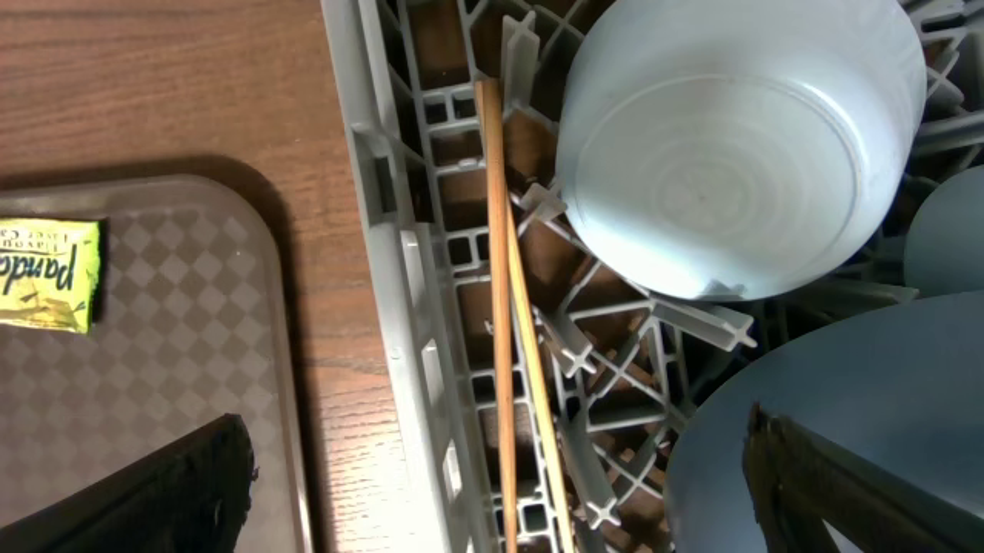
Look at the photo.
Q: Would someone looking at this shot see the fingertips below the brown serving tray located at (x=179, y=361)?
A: Yep.
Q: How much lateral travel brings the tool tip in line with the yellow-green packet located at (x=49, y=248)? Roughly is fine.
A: Around 221 millimeters left.
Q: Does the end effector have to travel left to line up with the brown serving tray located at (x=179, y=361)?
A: yep
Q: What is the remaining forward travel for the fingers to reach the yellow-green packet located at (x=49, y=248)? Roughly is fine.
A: 158 millimeters or so.
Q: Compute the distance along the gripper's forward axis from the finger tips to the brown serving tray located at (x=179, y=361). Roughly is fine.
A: 142 millimeters ahead.
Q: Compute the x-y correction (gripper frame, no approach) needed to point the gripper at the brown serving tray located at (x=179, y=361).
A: Move the gripper 161 millimeters left and 77 millimeters down.
